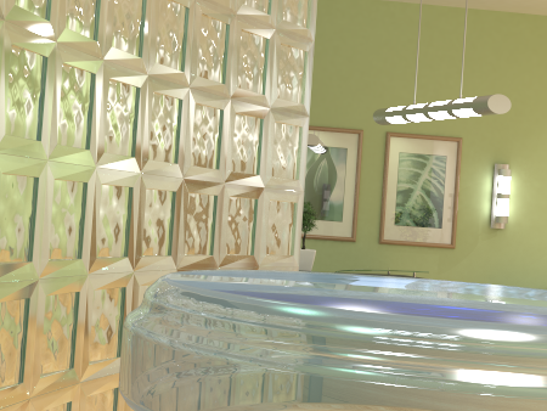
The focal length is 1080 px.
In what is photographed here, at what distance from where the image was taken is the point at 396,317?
389mm

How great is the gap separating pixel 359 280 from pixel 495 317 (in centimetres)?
19

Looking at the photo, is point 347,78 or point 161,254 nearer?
point 161,254

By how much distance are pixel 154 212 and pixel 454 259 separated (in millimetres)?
7742

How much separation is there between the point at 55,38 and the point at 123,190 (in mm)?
410

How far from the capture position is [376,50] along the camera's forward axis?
9640 millimetres

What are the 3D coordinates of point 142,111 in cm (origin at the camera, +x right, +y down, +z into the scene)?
(-26, -19, 217)

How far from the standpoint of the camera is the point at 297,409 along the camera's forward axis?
1.27 feet

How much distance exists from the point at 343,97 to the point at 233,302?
925 centimetres

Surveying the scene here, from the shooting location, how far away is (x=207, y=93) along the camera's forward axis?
243cm

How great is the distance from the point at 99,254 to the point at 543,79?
840cm

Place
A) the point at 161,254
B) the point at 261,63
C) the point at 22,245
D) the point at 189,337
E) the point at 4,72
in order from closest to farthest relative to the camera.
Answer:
1. the point at 189,337
2. the point at 4,72
3. the point at 22,245
4. the point at 161,254
5. the point at 261,63

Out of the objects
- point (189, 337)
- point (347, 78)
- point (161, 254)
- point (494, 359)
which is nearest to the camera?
point (494, 359)

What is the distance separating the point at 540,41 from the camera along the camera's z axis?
9866mm

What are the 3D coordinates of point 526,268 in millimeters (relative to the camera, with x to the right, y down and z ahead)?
(2288, 565, 9855)

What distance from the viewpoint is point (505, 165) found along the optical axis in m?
9.78

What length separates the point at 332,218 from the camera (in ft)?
31.5

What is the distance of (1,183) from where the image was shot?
1649 millimetres

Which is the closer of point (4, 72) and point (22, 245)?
point (4, 72)

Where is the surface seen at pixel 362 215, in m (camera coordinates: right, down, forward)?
(0.79, 0.09, 9.63)

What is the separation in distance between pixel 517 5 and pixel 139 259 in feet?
26.0

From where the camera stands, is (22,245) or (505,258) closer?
(22,245)

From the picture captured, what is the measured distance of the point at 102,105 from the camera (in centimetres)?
200
